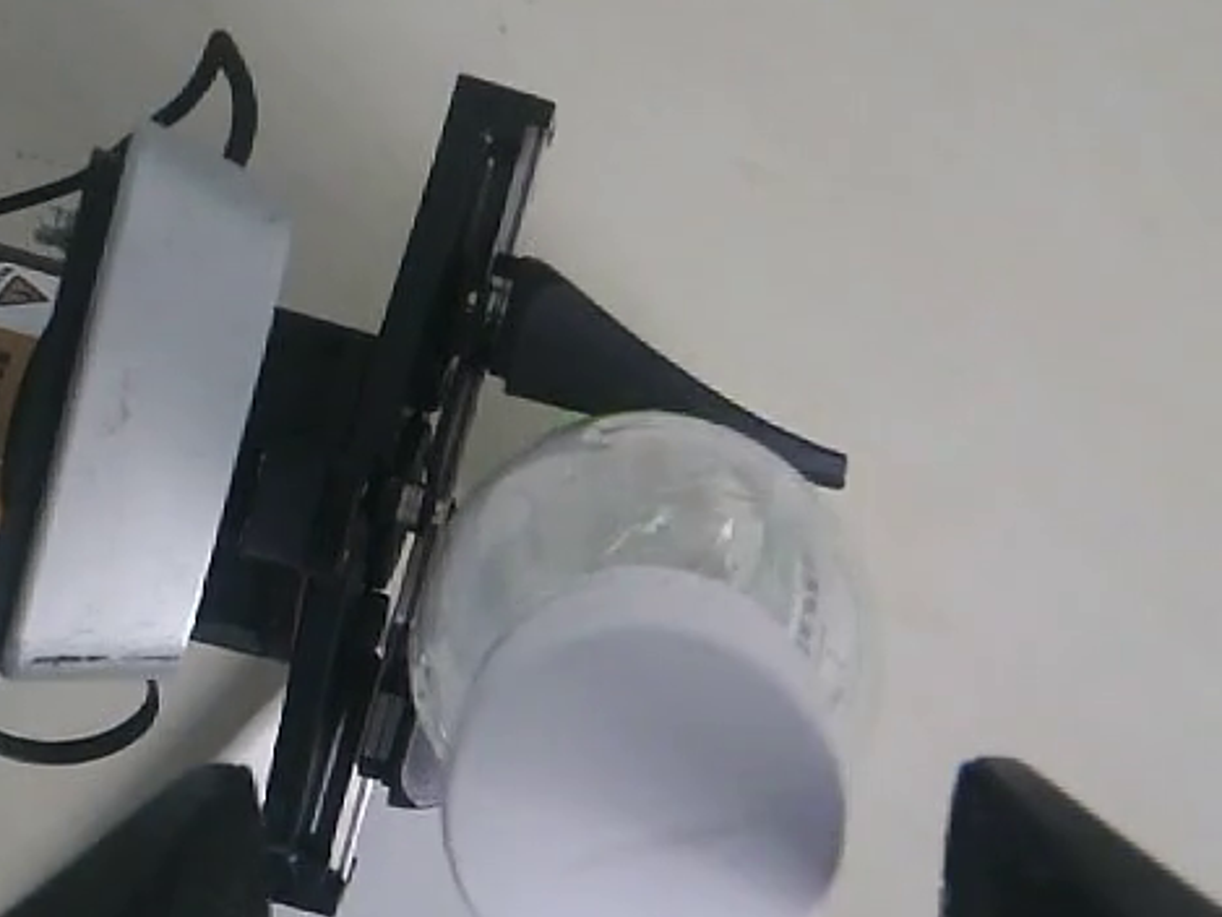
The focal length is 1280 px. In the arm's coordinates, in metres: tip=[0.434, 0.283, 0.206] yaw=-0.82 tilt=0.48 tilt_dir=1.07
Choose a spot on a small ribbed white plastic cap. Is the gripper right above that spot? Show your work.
Small ribbed white plastic cap: pixel (642, 798)
Spot straight below the gripper: (612, 855)
Offset right in the image ~ 0.003 m
Offset up in the image ~ 0.006 m
Image right, in the arm's axes = (cos(yaw), sin(yaw)) = (cos(-0.82), sin(-0.82)) = (0.682, -0.731)
Image up, in the arm's axes = (-sin(yaw), cos(yaw)) = (0.731, 0.682)
Move = offset right * image right + offset up * image up = 0.003 * (0.682, -0.731) + 0.006 * (0.731, 0.682) = (0.006, 0.002) m
Target = tip + move = (0.434, 0.283) + (0.006, 0.002) = (0.440, 0.285) m
Length of the move = sqrt(0.006**2 + 0.002**2) = 0.006 m
Lined up (within 0.02 m)? 0.006 < 0.02, so yes
